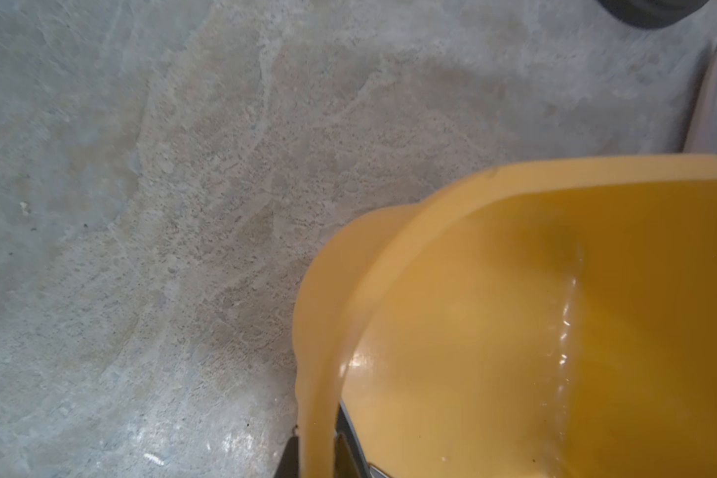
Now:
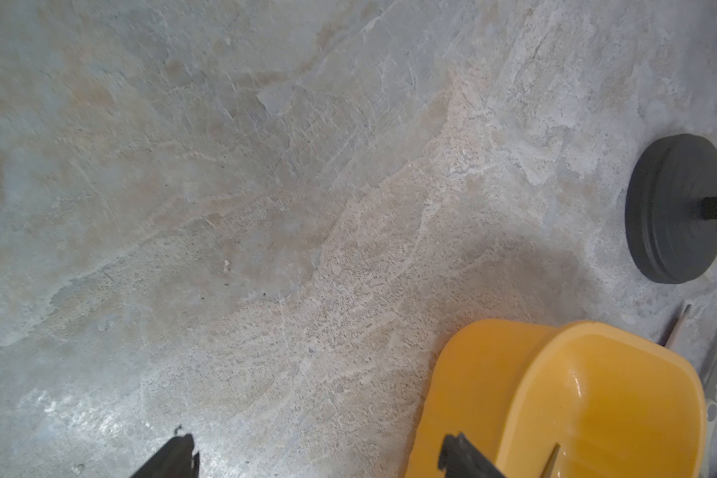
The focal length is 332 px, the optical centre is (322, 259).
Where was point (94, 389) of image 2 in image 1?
out of view
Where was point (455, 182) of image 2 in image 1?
[292, 4]
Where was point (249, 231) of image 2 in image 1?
[36, 160]
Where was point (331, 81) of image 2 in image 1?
out of view
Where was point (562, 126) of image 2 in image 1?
out of view
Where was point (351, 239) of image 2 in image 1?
[173, 125]
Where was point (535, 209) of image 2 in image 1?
out of view
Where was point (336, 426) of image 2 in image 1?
[239, 345]
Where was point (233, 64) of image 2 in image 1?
out of view
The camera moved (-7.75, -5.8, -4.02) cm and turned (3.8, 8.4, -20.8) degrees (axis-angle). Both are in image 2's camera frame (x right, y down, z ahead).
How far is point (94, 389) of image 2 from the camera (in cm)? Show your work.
In image 1: out of view, so can't triangulate
Estimated depth ≈ 14.0 cm
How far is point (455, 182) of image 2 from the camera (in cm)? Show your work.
In image 1: (292, 4)
Lens distortion: small, but non-square pixels can throw off triangulation
Estimated depth ≈ 19.8 cm
